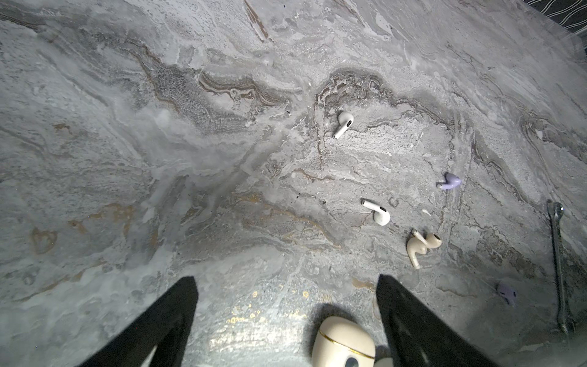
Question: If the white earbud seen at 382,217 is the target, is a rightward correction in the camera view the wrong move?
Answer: no

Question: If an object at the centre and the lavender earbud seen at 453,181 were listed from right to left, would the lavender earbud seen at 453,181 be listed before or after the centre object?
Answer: before

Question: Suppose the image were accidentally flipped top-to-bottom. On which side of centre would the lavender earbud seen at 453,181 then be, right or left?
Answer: right

